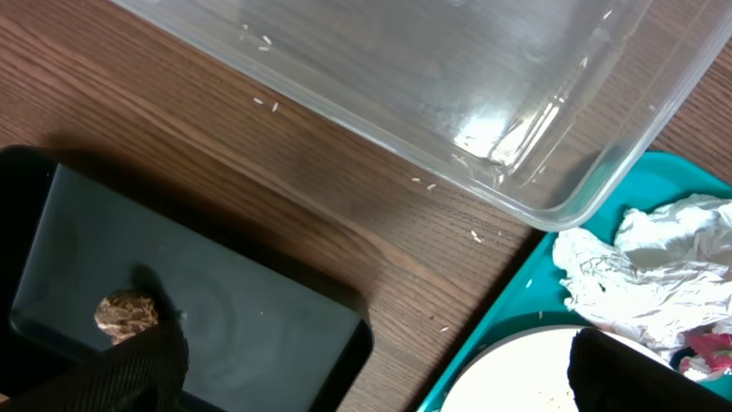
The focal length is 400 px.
Question: Going by depth from the camera, is the spot at pixel <563, 302> the nearer one relative to the spot at pixel <637, 128>? Answer in JSON.
Answer: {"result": false}

Question: Determine the distance from the spot at pixel <563, 302> to the spot at pixel <105, 328>. Use mm. Answer in JSON.
Answer: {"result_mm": 330}

Question: Work out how far the spot at pixel <655, 264> is from the camera's viewpoint. Use mm. Answer in JSON.
Answer: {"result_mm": 249}

